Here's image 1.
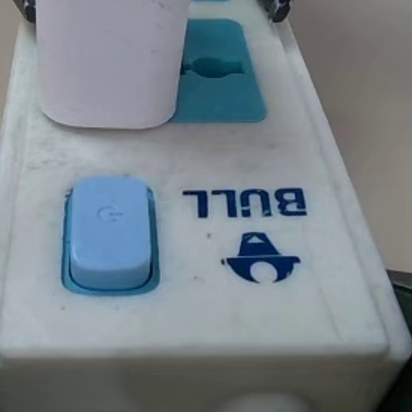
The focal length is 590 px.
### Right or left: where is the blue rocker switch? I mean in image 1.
left

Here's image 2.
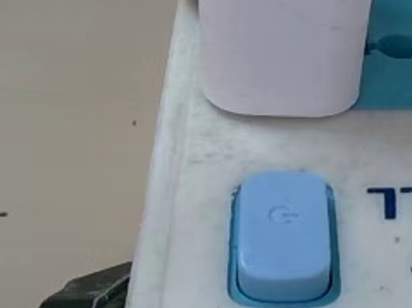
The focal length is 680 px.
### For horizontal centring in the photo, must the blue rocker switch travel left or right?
left

